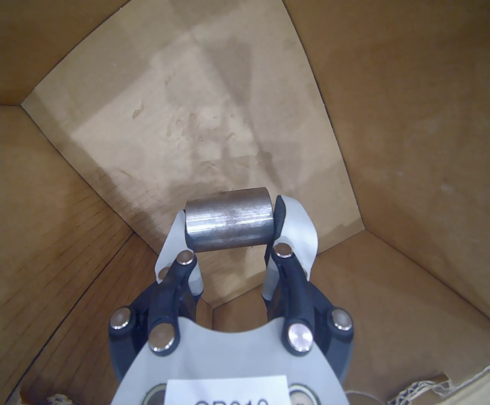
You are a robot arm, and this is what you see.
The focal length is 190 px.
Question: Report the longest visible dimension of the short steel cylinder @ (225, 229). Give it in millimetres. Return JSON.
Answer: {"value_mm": 49}

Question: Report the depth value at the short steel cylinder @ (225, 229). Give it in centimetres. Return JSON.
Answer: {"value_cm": 10.3}

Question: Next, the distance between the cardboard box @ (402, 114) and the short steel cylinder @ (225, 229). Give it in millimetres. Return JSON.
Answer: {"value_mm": 118}

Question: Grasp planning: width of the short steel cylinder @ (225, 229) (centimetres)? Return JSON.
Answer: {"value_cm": 3.3}

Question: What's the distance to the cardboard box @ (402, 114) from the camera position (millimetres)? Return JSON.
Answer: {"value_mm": 95}

